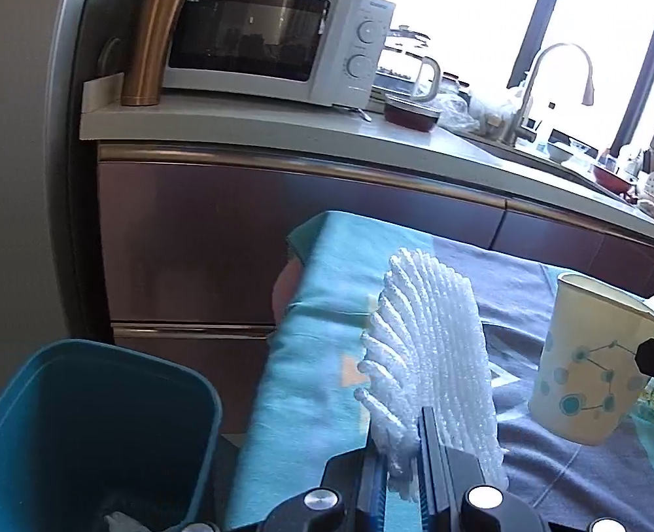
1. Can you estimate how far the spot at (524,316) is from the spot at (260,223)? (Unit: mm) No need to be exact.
424 millimetres
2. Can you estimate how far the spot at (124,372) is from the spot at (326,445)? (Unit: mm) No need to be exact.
202 millimetres
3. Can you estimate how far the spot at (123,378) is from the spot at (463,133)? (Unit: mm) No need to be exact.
1064 millimetres
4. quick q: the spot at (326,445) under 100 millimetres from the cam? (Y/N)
N
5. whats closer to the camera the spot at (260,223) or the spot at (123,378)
the spot at (123,378)
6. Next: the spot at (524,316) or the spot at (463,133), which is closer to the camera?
the spot at (524,316)
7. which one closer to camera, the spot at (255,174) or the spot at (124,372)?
the spot at (124,372)
